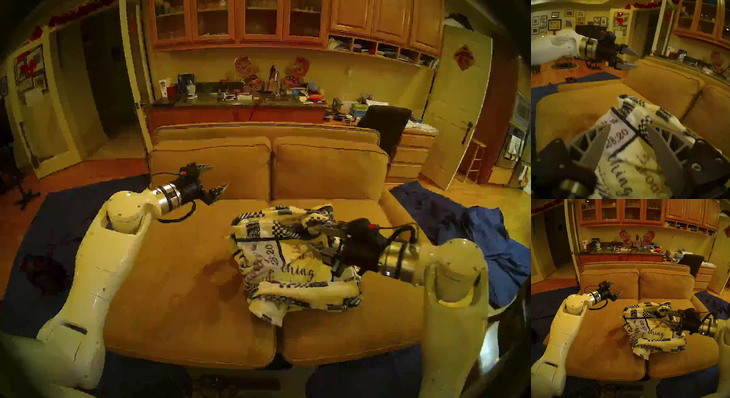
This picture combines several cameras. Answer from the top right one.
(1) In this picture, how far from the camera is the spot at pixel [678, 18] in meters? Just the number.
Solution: 1.63
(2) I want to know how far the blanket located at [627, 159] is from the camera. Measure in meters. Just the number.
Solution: 0.23
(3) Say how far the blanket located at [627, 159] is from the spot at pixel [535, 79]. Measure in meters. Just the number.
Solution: 3.05
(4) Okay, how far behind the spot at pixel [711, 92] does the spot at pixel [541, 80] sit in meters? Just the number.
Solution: 1.47
